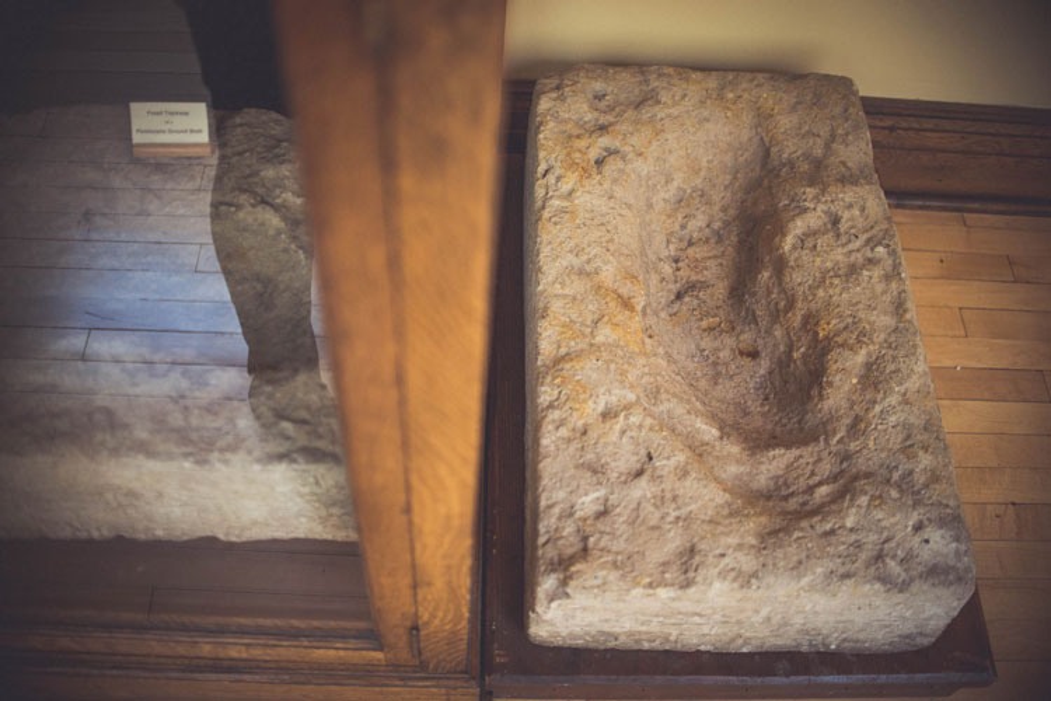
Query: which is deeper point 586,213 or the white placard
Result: Point 586,213.
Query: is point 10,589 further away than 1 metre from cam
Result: Yes.
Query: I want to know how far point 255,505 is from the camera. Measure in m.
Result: 1.82 metres.
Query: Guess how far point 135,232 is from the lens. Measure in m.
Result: 1.62 metres.
